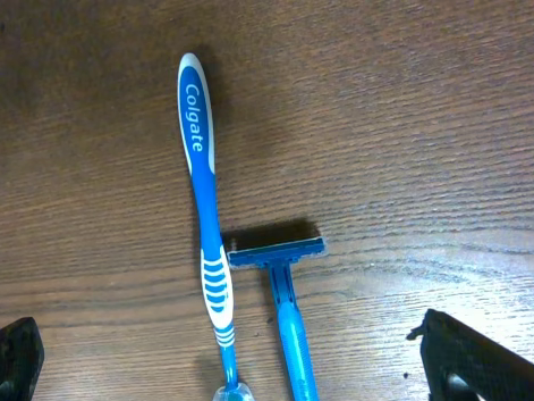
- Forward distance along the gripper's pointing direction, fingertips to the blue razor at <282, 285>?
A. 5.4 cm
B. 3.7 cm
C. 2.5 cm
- A
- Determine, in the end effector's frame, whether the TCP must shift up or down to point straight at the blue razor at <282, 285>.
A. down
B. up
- A
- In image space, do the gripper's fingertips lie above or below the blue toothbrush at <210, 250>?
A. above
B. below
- B
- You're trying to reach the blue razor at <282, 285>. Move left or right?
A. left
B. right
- B
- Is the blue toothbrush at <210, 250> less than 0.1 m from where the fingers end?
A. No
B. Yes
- B
